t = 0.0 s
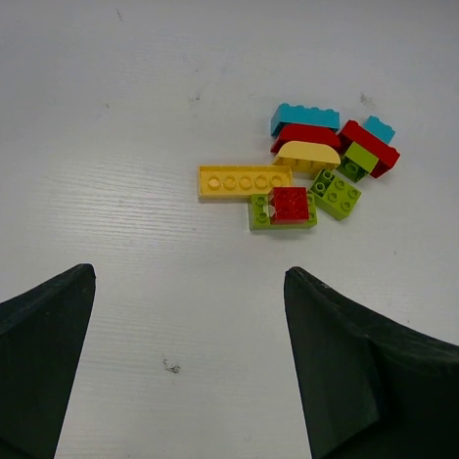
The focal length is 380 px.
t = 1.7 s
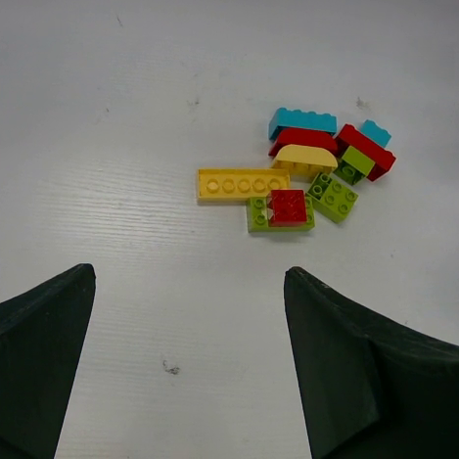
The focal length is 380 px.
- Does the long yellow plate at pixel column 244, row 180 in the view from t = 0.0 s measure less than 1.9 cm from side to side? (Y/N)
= N
